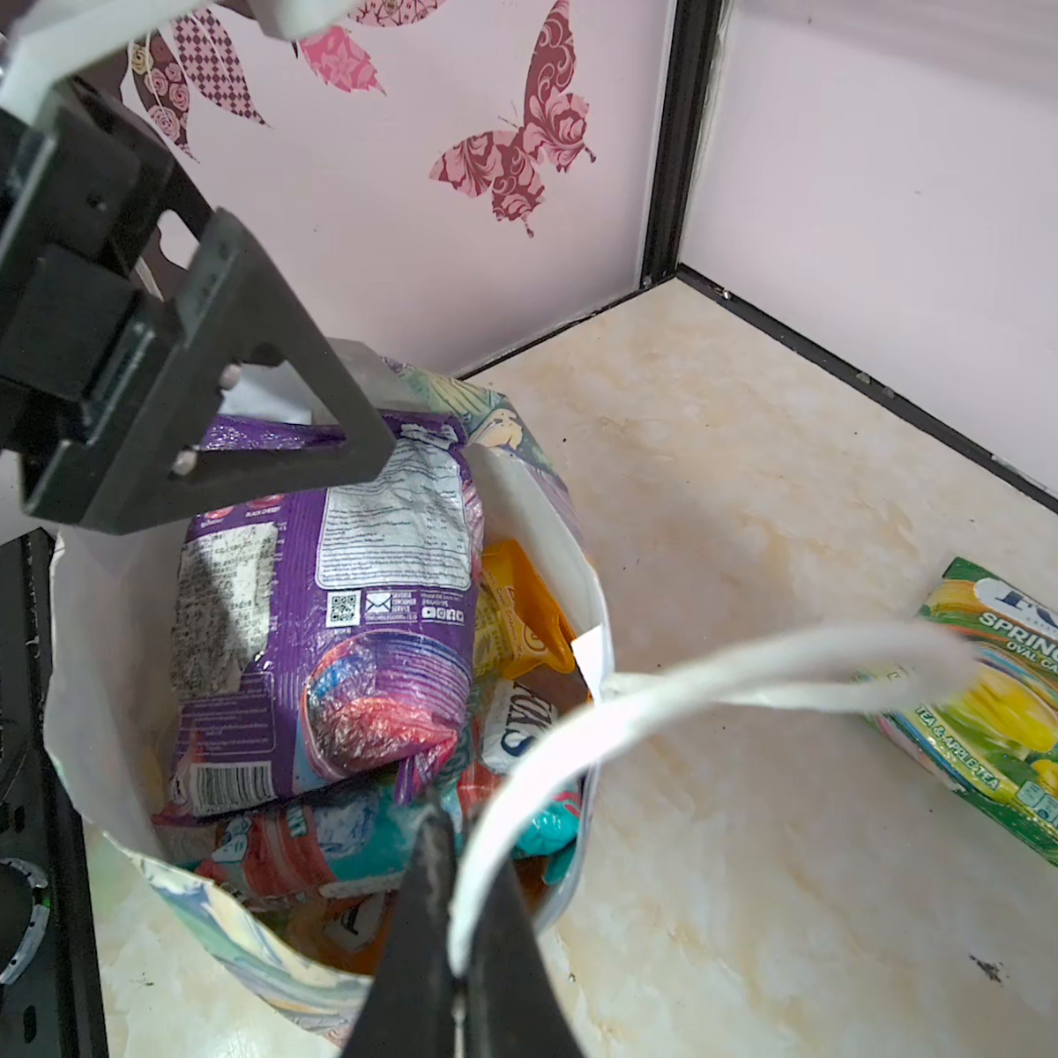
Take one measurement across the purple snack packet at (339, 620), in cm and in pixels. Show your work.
Physical size ≈ 10.8 cm
Opposite edges: (176, 609), (473, 629)
Apparent size = √((473 − 176)² + (629 − 609)²) = 298 px
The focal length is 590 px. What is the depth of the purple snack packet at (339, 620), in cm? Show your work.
Distance from the camera = focal length × physical size / apparent size = 590 × 10.8 / 298 = 21.4 cm
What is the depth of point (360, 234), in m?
0.543
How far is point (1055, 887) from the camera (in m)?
0.312
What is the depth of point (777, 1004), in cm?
29.7
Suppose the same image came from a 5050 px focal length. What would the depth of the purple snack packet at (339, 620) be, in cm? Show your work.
Distance from the camera = focal length × physical size / apparent size = 5050 × 10.8 / 298 = 183.0 cm
